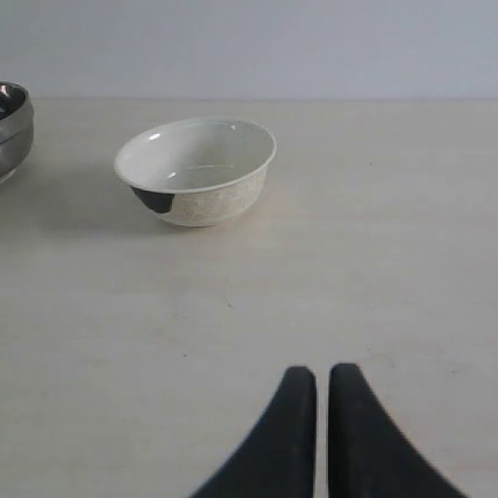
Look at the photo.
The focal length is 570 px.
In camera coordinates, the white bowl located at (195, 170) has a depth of 50 cm.
